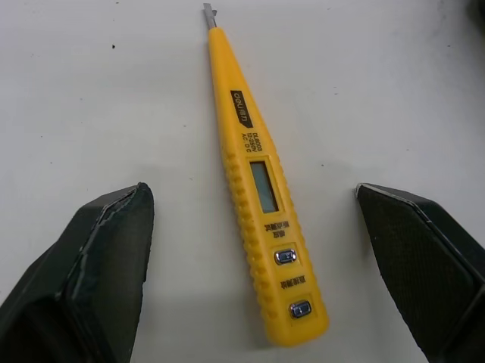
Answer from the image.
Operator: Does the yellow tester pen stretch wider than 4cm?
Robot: No.
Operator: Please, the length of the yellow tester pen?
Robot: 10.4cm.
